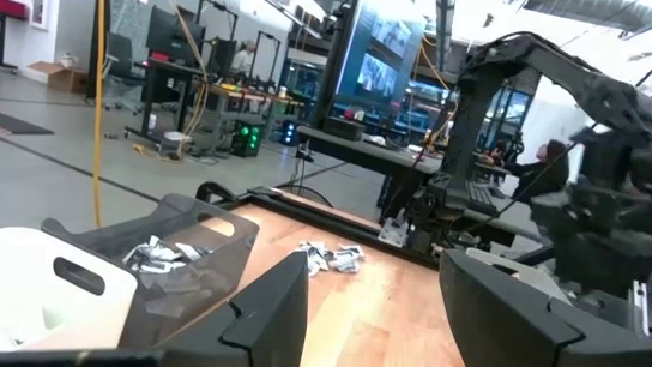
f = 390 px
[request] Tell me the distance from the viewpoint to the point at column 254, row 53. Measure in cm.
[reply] 523 centimeters
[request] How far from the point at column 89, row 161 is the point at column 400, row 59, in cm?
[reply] 302 centimeters
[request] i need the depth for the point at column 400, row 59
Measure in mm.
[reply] 1534 millimeters
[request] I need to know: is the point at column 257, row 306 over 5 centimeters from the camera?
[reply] yep
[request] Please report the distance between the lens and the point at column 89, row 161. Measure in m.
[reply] 3.41 meters
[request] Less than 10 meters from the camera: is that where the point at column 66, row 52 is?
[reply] yep
